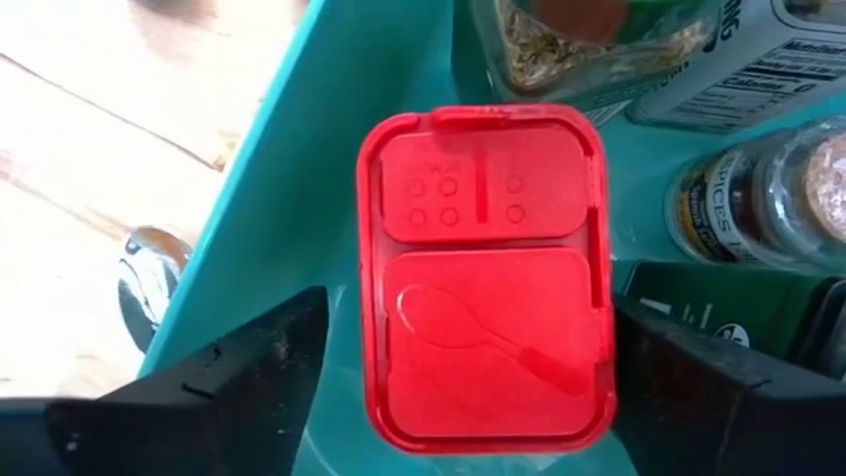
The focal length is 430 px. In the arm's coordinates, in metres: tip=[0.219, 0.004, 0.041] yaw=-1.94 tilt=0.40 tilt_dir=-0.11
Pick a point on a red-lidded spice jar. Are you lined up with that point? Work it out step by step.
Red-lidded spice jar: at (483, 275)
Where the gripper would land: (463, 307)
Gap right in the image ≈ 0.004 m
Gap up in the image ≈ 0.010 m
Image right, in the arm's axes = (cos(yaw), sin(yaw)) = (cos(-1.94), sin(-1.94)) = (-0.361, -0.933)
Image up, in the arm's axes = (-sin(yaw), cos(yaw)) = (0.933, -0.361)
Move = gap right * image right + gap up * image up = 0.004 * (-0.361, -0.933) + 0.010 * (0.933, -0.361) = (0.008, -0.007) m
New position = tip + move = (0.219, 0.004) + (0.008, -0.007) = (0.227, -0.003) m
Length of the move = sqrt(0.008^2 + (-0.007)^2) = 0.011 m
Lined up (within 0.02 m)? 0.011 < 0.02, so yes
